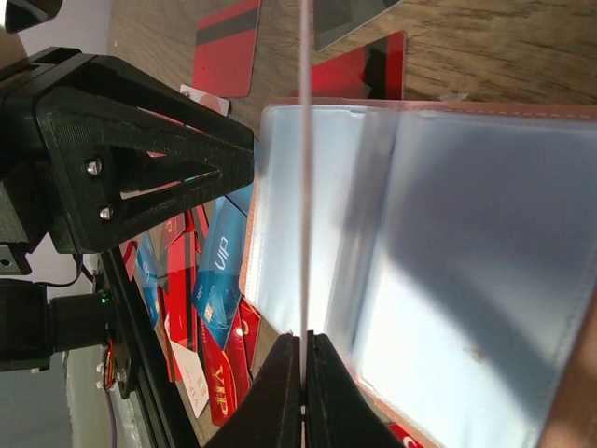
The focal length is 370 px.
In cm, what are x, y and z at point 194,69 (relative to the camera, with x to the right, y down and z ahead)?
(-7.5, -11.4, 26.6)

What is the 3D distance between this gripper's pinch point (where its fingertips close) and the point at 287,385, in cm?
2.7

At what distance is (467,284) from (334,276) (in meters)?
0.048

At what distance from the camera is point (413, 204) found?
11.4cm

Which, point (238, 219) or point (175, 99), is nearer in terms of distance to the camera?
point (175, 99)

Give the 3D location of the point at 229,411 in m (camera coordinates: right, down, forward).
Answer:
(-0.041, 0.114, 0.220)

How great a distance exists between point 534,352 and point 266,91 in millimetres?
165

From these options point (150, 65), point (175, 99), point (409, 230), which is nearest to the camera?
point (409, 230)

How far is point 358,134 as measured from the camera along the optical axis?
4.86 inches

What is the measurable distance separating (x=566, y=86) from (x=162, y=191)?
0.489 feet

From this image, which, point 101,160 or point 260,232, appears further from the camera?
point 260,232

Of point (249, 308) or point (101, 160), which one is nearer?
point (101, 160)

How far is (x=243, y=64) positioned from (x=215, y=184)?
88 mm

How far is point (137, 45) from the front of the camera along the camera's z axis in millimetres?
388

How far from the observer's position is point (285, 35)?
179 mm

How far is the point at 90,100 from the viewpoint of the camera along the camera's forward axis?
0.432 ft

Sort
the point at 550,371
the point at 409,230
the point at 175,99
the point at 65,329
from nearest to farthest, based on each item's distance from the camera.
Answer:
the point at 550,371
the point at 409,230
the point at 175,99
the point at 65,329

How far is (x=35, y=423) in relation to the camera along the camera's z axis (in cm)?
279.3

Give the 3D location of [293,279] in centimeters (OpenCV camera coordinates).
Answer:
(-0.1, 2.3, 15.1)

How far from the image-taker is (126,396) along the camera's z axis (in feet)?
1.272

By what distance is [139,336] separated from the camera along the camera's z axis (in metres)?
0.373

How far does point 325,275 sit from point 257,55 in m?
0.132

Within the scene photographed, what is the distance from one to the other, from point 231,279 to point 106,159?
0.331 ft

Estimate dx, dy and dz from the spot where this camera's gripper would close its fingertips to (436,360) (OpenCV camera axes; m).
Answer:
(0.039, 0.005, 0.010)

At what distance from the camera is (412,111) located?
11.5cm

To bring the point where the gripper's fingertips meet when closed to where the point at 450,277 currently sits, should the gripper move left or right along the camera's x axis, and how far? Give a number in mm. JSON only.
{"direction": "right", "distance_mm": 42}

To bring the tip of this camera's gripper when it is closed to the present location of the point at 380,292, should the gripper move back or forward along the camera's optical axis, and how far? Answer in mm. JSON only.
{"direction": "forward", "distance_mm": 28}
